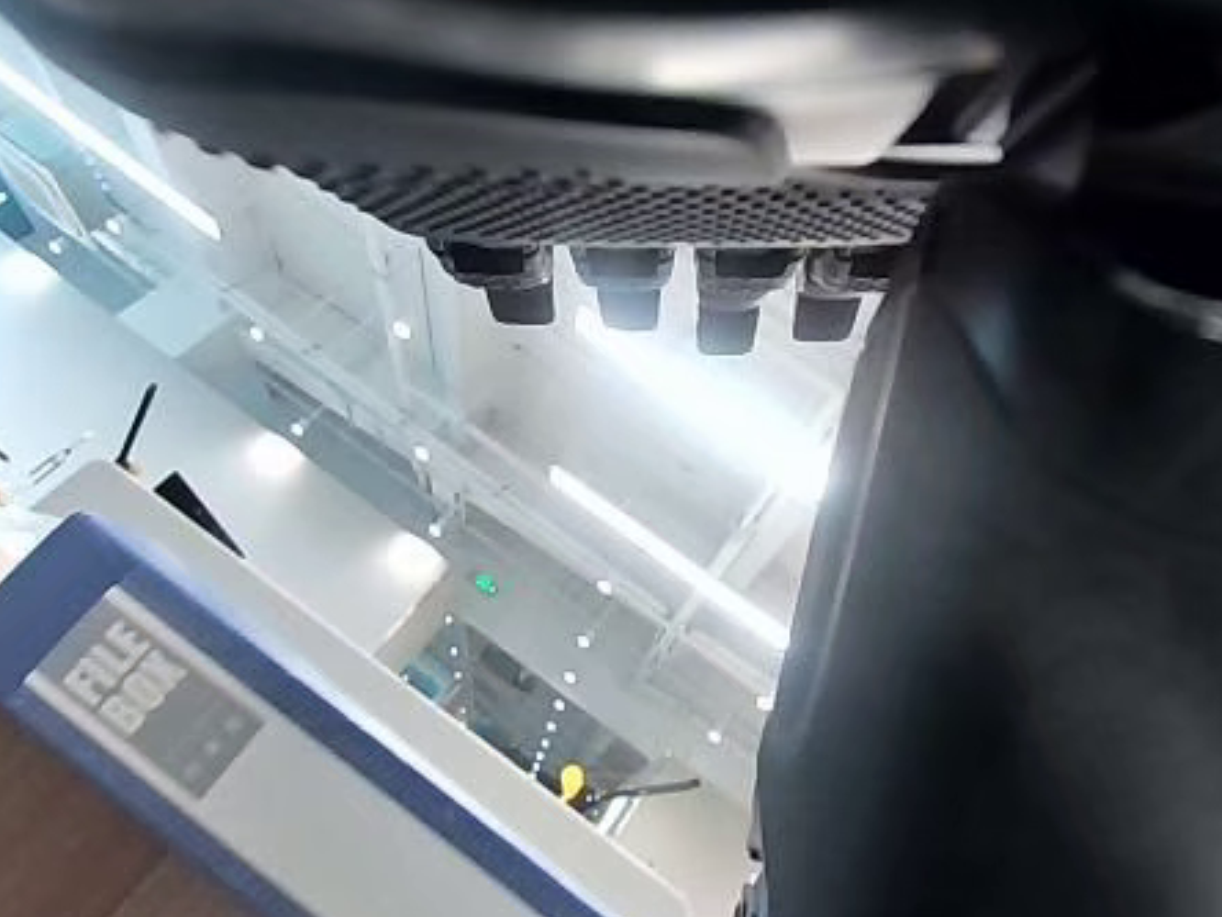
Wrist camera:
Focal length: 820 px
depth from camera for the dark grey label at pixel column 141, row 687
26.7 cm.
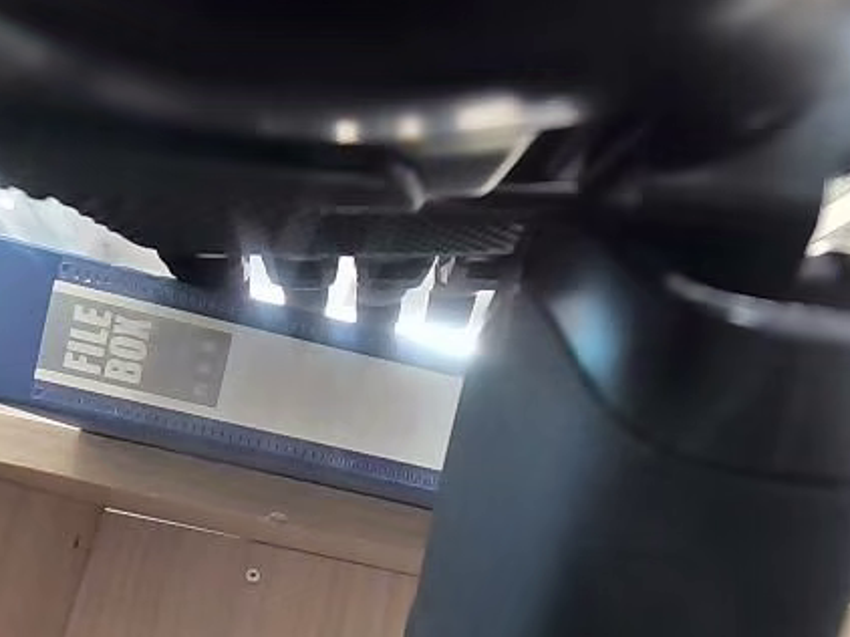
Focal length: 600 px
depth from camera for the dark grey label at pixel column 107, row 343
14.5 cm.
